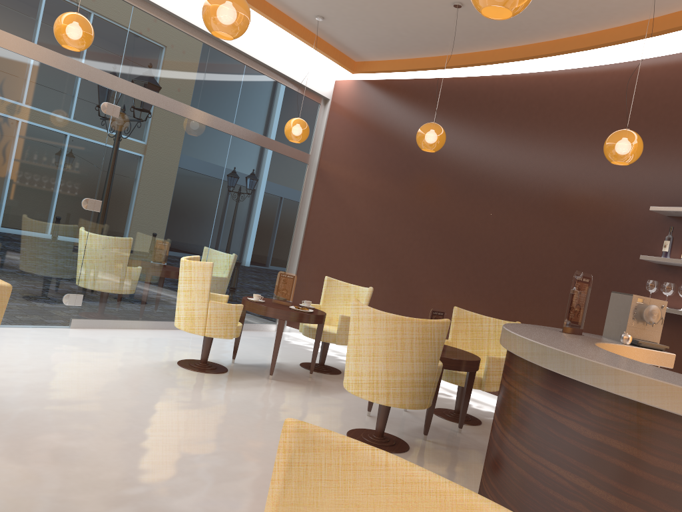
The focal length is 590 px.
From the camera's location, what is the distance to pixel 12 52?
526 cm

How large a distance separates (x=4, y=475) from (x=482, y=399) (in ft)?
16.8

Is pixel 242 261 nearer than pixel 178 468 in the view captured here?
No

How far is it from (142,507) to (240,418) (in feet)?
5.23

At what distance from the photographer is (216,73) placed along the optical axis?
23.2 feet

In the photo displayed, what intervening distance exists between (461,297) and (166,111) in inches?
159

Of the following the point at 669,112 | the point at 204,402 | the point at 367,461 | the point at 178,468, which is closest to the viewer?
the point at 367,461

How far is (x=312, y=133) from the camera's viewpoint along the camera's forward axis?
28.4 ft

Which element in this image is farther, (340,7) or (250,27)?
(250,27)

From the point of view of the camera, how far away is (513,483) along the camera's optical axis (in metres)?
2.79

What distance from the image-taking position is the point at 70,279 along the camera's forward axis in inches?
238

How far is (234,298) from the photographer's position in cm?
794

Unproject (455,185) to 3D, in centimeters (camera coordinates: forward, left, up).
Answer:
(733, -143, 88)

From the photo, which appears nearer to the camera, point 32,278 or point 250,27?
point 32,278

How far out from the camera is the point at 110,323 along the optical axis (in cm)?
648

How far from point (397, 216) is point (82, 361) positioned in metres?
4.32

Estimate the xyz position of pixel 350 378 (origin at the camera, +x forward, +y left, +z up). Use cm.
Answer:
(425, -7, -88)

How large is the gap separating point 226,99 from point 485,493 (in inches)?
223

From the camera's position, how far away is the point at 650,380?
2.18 meters

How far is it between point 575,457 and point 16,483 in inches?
97.4

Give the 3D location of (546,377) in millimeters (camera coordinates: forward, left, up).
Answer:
(2700, -939, -556)

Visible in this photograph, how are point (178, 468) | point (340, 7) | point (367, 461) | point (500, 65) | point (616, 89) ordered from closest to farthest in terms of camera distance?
1. point (367, 461)
2. point (178, 468)
3. point (616, 89)
4. point (340, 7)
5. point (500, 65)

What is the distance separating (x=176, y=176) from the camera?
687 cm
